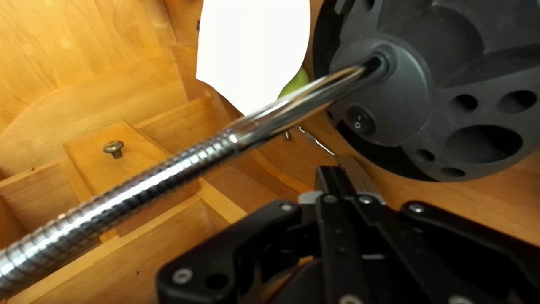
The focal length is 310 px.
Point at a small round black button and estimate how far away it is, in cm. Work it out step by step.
Position in the image: (360, 120)
Edge pixels: (348, 109), (372, 133)
Size in pixels = sqrt((372 - 348)**2 + (133 - 109)**2) = 34 px
Physical size ~ 2.2 cm
Distance from the camera = focal length * physical size / size in pixels = 310 * 2.2 / 34 = 20.1 cm
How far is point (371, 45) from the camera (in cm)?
17.1
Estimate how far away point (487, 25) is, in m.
0.183
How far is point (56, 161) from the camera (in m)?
0.407
